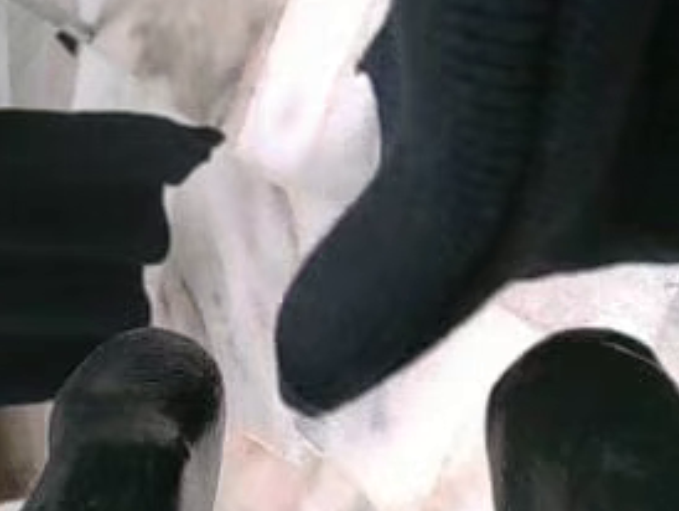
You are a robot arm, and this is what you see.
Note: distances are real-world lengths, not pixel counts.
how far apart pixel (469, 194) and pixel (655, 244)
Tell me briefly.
Straight-line distance, pixel (469, 194) to pixel (655, 244): 2.9 cm.
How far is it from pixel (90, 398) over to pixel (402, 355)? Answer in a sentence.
The distance separating pixel (90, 398) and pixel (402, 355) is roughly 2.6 cm.
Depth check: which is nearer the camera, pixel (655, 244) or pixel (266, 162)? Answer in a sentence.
In this photo, of pixel (655, 244) and pixel (266, 162), the one closer to the camera is pixel (655, 244).
